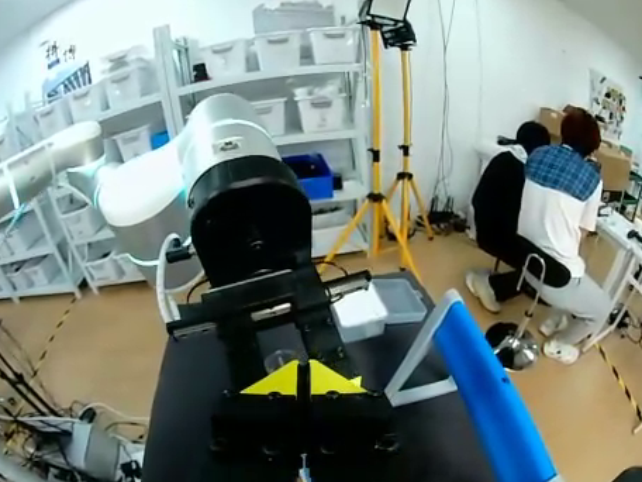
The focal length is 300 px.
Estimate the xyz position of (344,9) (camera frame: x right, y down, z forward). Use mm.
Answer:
(200, -1754, 1741)

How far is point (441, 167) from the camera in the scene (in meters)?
2.493

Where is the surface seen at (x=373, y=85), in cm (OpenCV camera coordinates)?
(31.1, -89.9, 153.4)

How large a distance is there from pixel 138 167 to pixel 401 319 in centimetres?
59.3

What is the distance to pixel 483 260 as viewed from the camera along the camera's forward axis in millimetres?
2109

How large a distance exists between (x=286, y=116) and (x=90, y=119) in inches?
53.47

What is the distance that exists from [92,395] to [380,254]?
7.475 ft

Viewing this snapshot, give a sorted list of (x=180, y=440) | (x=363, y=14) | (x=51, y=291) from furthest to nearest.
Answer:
1. (x=51, y=291)
2. (x=363, y=14)
3. (x=180, y=440)

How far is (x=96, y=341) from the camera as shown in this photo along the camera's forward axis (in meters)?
1.563

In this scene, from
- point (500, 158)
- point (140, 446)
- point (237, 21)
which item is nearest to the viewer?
point (140, 446)

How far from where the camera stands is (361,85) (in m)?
1.711

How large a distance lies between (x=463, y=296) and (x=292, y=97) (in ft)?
5.895

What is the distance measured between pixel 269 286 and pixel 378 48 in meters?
1.724

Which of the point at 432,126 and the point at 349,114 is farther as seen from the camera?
the point at 432,126

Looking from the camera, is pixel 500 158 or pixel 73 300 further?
pixel 73 300

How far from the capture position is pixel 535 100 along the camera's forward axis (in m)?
2.236

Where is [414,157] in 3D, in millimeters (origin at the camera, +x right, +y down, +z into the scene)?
(808, -725, 2408)

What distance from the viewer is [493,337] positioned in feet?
4.722

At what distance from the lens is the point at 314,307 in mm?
180

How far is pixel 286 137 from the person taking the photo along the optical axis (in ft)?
5.602

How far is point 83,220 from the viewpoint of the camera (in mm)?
1689

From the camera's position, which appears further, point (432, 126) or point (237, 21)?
point (432, 126)

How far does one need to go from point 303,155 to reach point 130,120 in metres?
1.432
